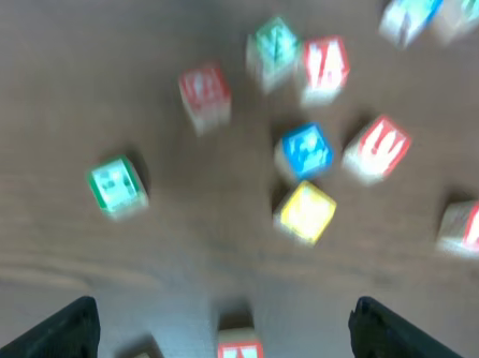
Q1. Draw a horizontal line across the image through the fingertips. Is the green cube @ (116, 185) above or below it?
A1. above

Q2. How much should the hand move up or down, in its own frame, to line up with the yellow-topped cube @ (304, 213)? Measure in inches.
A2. 1.9 in down

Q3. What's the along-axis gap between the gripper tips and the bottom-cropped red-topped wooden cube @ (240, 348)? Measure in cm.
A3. 9.1 cm

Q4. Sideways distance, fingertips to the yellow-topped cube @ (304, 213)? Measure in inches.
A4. 2.3 in right

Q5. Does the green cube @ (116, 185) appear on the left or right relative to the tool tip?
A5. left

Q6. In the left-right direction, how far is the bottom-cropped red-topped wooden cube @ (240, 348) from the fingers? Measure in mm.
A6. 12 mm right

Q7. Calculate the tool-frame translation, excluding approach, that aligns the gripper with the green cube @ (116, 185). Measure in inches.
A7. 2.9 in left, 1.2 in down

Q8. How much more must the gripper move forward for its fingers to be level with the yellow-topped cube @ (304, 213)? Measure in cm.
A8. 14.3 cm

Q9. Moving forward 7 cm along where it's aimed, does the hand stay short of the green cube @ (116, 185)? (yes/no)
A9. yes

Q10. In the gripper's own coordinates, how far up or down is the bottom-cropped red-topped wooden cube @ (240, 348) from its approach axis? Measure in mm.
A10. 122 mm down

